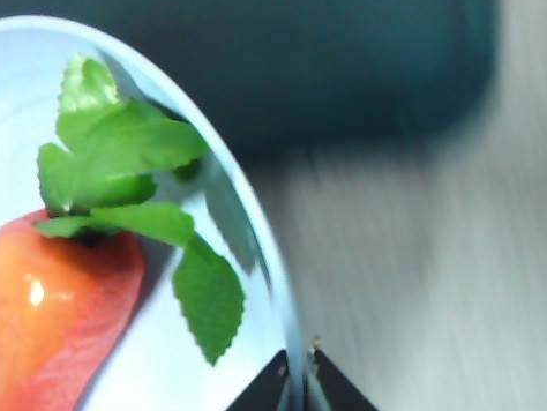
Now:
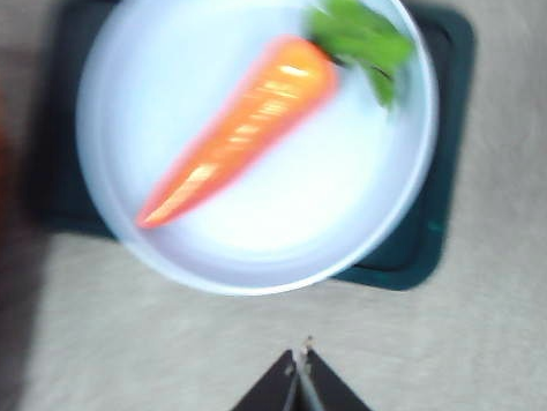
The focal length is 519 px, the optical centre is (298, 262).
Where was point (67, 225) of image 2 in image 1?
out of view
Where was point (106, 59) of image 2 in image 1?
out of view
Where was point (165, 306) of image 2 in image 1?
hidden
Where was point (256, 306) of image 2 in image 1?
hidden
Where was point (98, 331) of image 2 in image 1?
hidden
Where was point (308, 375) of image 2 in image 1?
on the gripper
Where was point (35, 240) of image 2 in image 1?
out of view
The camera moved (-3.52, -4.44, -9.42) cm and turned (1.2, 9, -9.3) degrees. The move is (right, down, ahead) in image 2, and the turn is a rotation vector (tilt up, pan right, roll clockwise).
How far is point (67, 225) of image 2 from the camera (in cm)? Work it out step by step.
Match in image 1: out of view, so can't triangulate
Estimated depth: about 32.8 cm
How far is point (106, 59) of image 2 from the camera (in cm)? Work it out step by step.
Match in image 1: out of view, so can't triangulate
Estimated depth: about 29.5 cm
